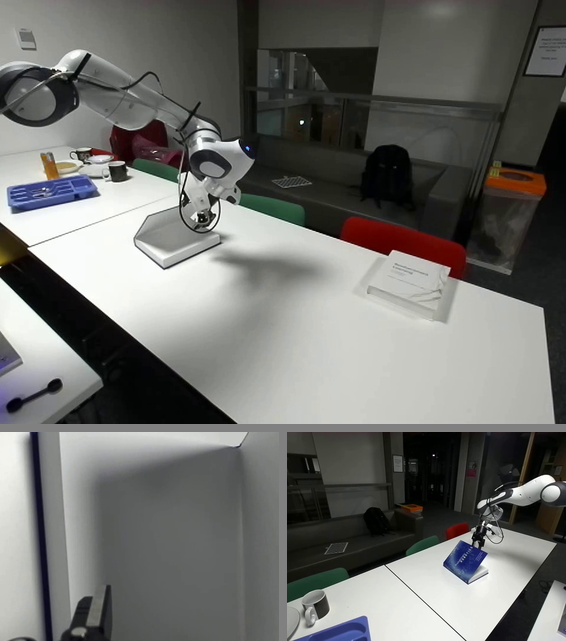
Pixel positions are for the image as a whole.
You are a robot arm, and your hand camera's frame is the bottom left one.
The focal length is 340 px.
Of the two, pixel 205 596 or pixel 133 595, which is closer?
pixel 133 595

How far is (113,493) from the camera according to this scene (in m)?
0.29

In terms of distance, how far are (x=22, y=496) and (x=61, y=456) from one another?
0.141 ft

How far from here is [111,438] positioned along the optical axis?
293 mm

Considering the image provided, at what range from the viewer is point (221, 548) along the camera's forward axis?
0.35 meters

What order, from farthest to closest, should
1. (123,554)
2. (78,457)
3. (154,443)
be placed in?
1. (154,443)
2. (123,554)
3. (78,457)

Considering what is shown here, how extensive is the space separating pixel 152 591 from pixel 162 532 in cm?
5.6

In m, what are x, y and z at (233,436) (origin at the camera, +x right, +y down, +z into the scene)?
(0.108, -0.115, 0.397)

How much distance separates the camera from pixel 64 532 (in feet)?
0.82

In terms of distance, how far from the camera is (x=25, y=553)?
9.66 inches

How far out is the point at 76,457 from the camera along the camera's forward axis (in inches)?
10.54

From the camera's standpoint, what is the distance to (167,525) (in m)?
0.32

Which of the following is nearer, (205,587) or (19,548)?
(19,548)

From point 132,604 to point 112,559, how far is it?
0.05m

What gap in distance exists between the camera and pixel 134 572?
29.7 centimetres

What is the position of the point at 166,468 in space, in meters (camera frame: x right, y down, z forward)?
(0.026, -0.064, 0.322)

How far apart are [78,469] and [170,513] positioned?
0.328 ft
